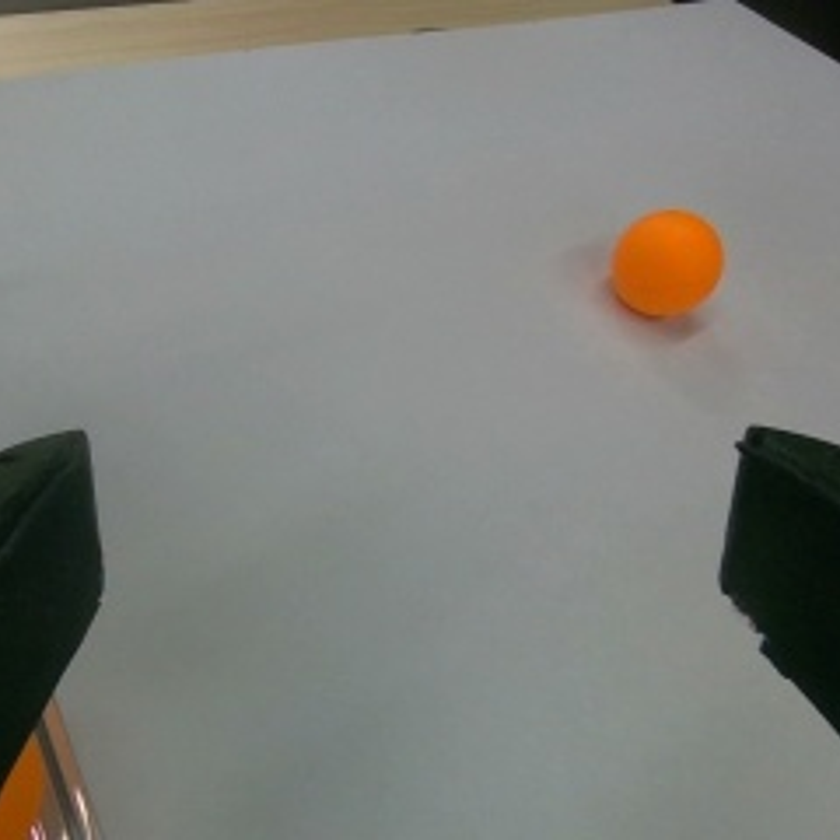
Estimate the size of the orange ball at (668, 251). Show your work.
Actual size ≈ 3.8 cm
Opposite edges: (668, 211), (668, 316)
Size in the image = 316 - 211 = 105 px
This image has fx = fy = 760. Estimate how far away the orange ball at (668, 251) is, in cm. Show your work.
Distance from the camera = focal length · actual size / size in the image = 760 · 3.8 / 105 = 27.5 cm
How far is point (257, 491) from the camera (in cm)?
21.1
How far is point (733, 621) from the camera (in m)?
0.21
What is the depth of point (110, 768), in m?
0.16
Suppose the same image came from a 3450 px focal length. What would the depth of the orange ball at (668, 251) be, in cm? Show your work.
Distance from the camera = focal length · actual size / size in the image = 3450 · 3.8 / 105 = 124.9 cm
